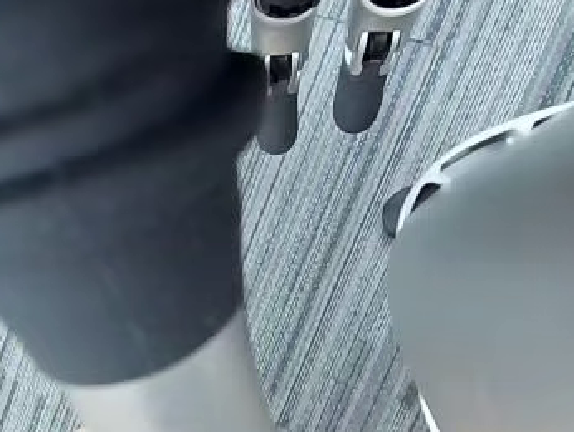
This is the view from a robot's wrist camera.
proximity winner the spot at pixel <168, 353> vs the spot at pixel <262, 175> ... the spot at pixel <168, 353>
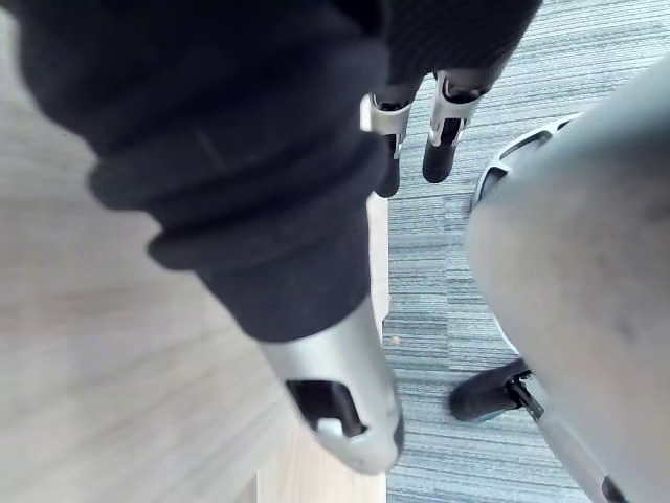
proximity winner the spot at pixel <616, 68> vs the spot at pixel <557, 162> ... the spot at pixel <557, 162>
